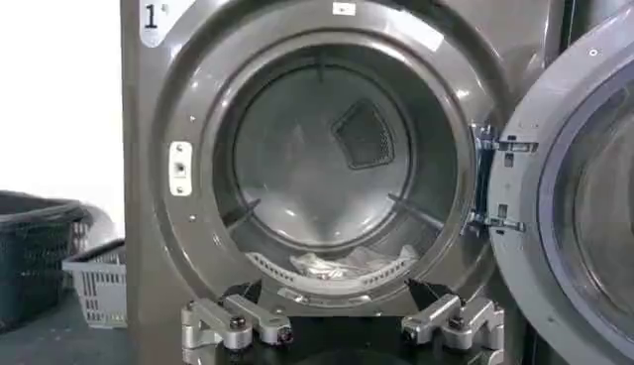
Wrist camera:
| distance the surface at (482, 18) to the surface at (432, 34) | 1 inch |
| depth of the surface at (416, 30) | 7 inches |
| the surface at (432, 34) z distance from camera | 7 inches |
